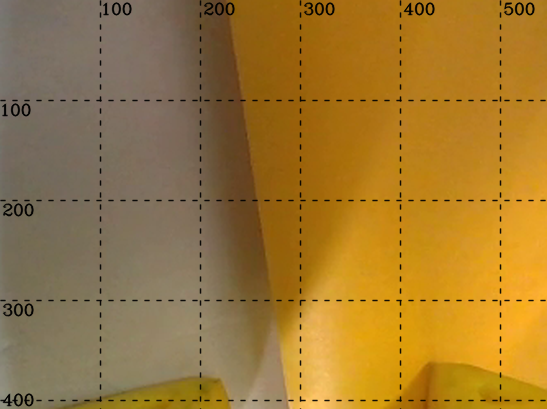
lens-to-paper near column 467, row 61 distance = 89mm.
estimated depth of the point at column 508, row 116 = 97mm.
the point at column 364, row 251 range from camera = 92mm.
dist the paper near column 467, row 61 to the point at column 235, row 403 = 59mm.
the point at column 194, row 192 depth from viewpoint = 79mm.
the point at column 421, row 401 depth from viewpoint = 110mm.
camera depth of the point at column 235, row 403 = 95mm.
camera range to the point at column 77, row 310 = 78mm.
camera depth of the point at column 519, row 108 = 98mm.
